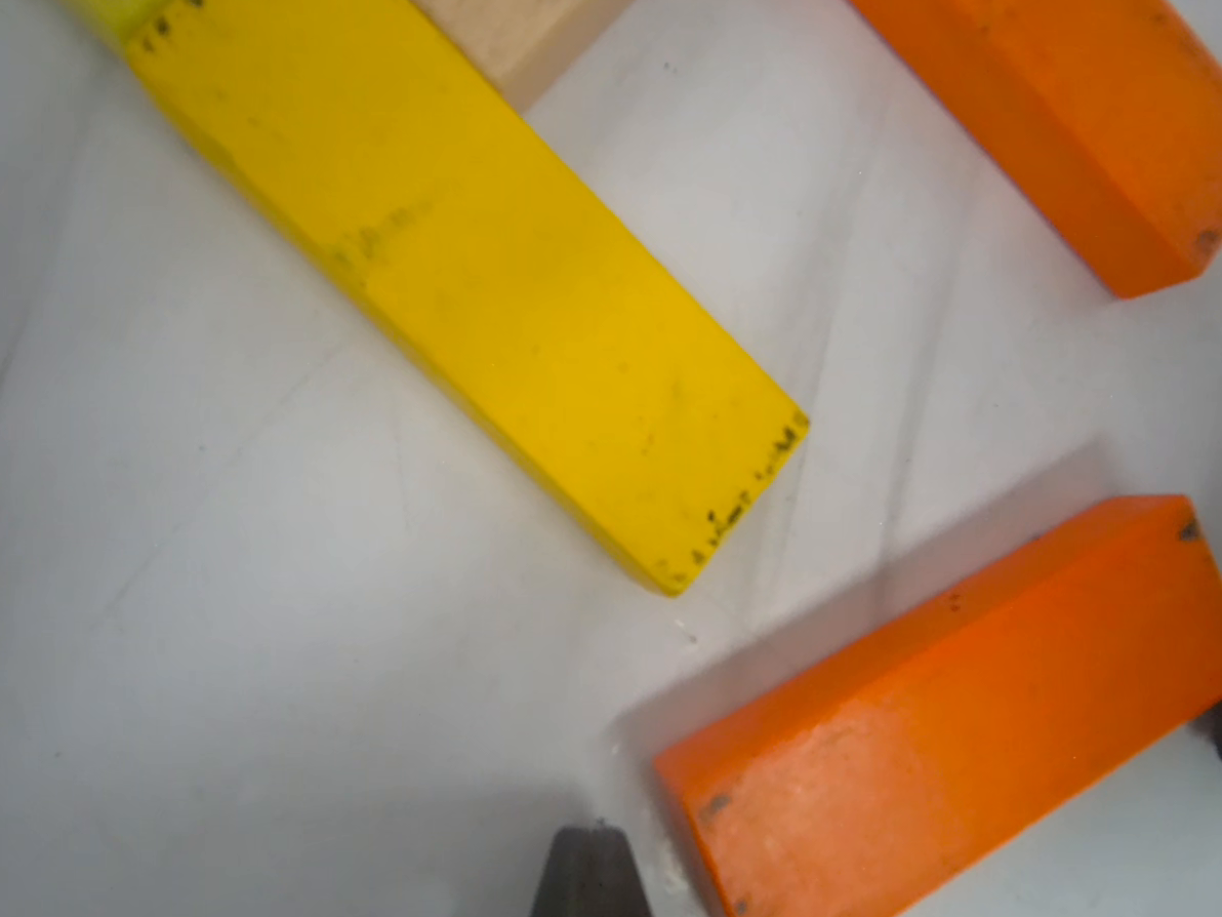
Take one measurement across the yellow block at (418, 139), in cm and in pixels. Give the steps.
Physical size ≈ 3.0 cm
Edge pixels: (302, 250), (483, 78)
Size in pixels = sqrt((483 - 302)^2 + (250 - 78)^2) = 250 px
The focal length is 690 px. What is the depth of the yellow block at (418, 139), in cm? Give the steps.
Depth = focal length * physical size / size in pixels = 690 * 3.0 / 250 = 8.3 cm
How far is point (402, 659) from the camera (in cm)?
9.4
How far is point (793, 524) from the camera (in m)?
0.10
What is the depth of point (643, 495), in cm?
8.6
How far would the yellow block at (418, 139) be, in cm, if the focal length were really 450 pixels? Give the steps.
Depth = focal length * physical size / size in pixels = 450 * 3.0 / 250 = 5.4 cm
